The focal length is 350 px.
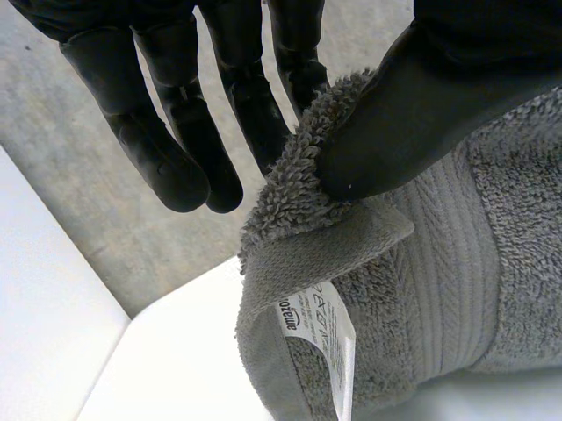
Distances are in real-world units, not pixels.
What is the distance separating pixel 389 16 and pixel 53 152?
25.04 inches

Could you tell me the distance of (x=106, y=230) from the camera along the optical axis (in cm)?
62.1

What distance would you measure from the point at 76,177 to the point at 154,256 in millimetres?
192

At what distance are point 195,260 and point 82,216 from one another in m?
0.214

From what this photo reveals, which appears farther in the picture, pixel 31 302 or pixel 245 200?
pixel 245 200

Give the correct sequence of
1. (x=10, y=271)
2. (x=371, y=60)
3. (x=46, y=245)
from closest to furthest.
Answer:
(x=10, y=271)
(x=46, y=245)
(x=371, y=60)

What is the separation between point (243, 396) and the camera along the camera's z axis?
30.0cm

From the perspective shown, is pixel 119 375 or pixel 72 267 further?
pixel 72 267

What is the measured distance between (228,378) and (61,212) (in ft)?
1.518

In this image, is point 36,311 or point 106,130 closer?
point 36,311

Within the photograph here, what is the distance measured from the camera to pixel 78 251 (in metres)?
0.604

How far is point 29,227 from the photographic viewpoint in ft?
1.690

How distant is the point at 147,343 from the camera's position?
19.78 inches

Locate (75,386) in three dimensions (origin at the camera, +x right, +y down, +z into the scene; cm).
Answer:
(-26.1, 22.0, 43.4)

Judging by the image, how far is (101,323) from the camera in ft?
1.807

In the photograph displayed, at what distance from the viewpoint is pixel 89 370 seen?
0.469 metres

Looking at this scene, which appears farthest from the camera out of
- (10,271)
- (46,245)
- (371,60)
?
(371,60)

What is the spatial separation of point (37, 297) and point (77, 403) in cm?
14.7

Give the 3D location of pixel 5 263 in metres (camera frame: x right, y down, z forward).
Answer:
(-0.355, 0.065, 0.439)

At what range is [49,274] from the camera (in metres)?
0.504

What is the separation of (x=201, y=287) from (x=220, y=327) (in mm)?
179

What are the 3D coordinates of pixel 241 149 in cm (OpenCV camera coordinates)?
(-7.2, -11.6, 62.4)

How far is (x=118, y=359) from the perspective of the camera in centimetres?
50.2
